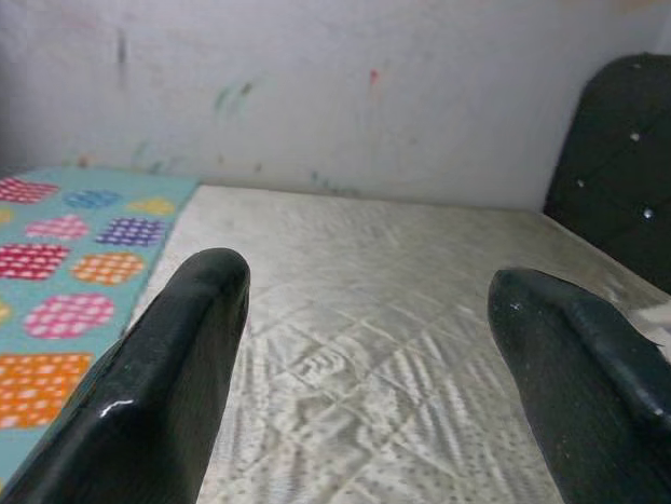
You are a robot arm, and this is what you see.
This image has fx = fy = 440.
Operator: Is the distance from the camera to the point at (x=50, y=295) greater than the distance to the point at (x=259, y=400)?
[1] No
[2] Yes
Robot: 2
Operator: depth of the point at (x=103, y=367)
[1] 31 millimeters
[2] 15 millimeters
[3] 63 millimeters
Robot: 3
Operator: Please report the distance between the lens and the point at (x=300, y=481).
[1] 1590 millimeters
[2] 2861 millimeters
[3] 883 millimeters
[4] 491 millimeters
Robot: 4
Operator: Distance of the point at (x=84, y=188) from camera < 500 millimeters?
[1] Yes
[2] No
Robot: 2
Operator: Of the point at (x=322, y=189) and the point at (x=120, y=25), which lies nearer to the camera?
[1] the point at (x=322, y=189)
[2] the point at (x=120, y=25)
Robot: 2
